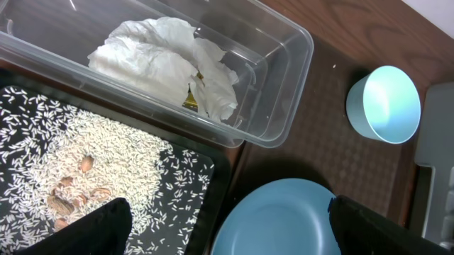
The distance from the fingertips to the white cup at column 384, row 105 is 40.5 cm.
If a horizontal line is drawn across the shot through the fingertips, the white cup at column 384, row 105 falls above it.
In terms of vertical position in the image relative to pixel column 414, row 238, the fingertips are further up.
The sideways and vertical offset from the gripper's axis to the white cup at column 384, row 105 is 26.6 cm right and 6.5 cm down.
